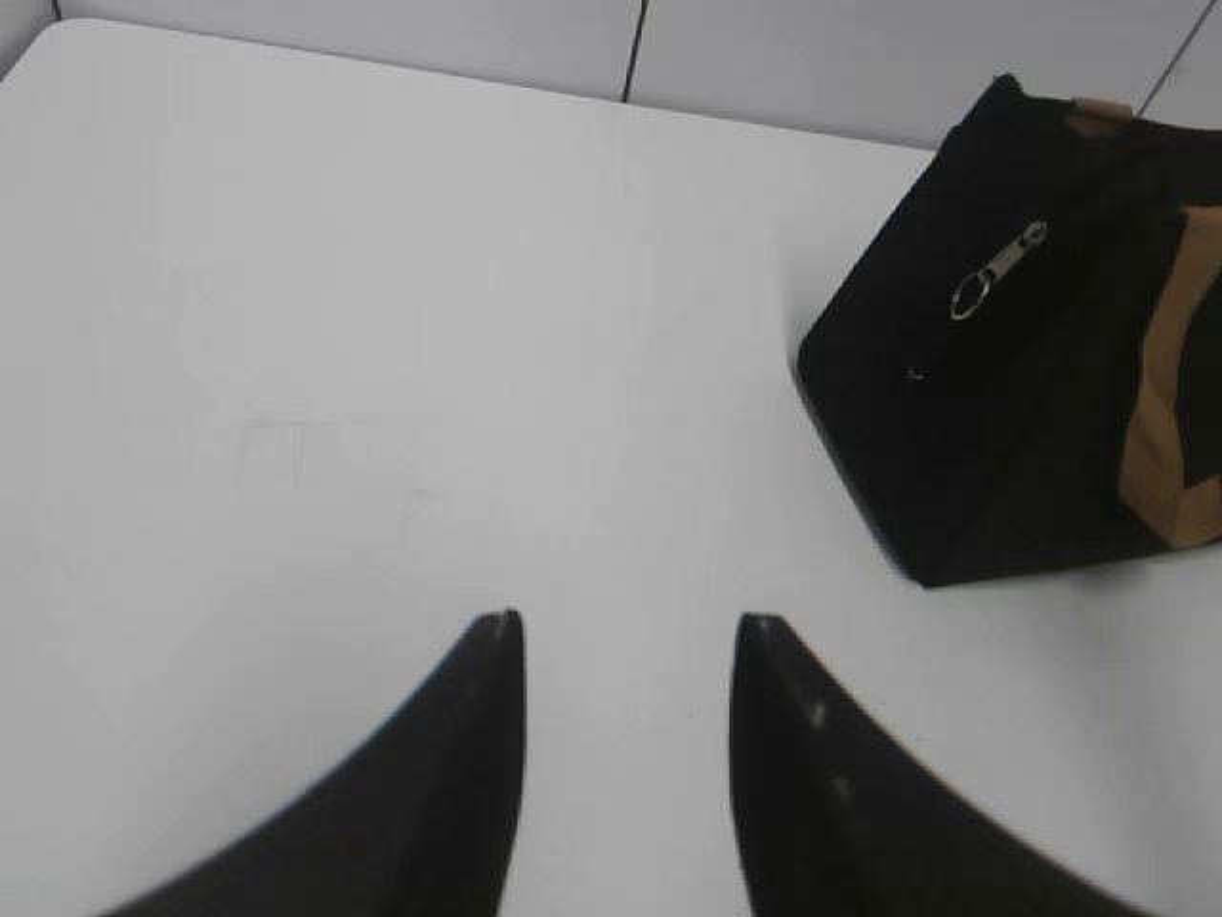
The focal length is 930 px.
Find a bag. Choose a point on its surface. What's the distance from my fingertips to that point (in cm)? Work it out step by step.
Where the fingertips would meet: pixel (633, 685), depth ≈ 12.0 cm
Bag: pixel (1012, 367), depth ≈ 36.8 cm
Forward = object depth - fingertip depth = 36.8 - 12.0 = 24.8 cm
Right of the fingertips ≈ 15.3 cm
Down from the fingertips ≈ -5.8 cm
Distance = √(forward² + right² + down²) = √(24.8² + 15.3² + (-5.8)²) = 29.7 cm
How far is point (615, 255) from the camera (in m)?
0.585
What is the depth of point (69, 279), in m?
0.492
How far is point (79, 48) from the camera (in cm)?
64.8
